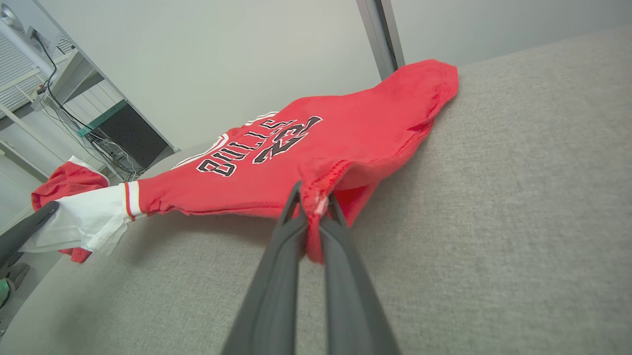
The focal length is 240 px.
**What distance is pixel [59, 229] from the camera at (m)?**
The depth is 0.238 m.

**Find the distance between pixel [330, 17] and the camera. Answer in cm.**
I'd say 56.3 cm.

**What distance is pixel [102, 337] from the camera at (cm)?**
It's 21.9 cm away.

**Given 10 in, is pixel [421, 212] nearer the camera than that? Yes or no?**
yes

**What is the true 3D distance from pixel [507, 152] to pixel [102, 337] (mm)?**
Approximately 385 mm.

